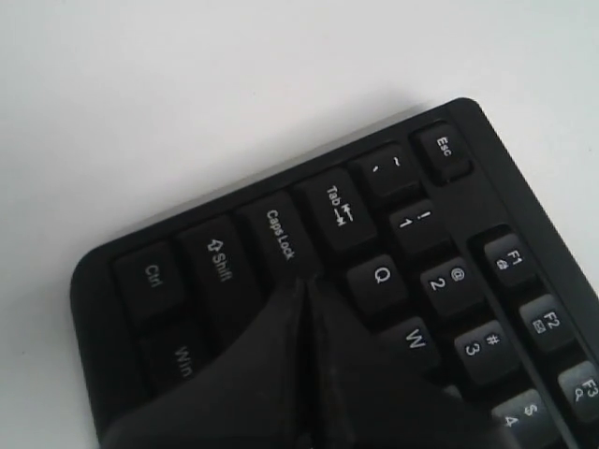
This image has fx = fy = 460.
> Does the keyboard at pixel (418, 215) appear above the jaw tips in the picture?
yes
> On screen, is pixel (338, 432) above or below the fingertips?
below
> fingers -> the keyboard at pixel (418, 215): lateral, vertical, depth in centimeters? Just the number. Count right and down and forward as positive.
[3.4, -2.4, 2.5]
